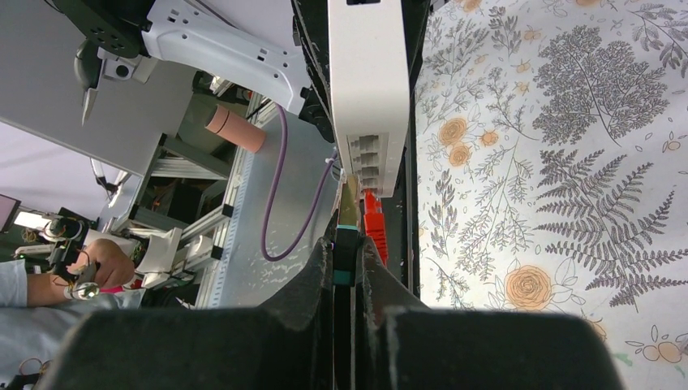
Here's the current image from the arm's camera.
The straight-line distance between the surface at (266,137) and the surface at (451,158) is 22.4in.
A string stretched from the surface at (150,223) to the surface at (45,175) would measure 51.8in.
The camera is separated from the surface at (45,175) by 101.2in.
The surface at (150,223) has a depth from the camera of 77.3in.
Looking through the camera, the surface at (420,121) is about 19.6in away.
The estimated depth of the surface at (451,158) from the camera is 17.0in.
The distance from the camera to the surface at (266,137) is 34.8in.
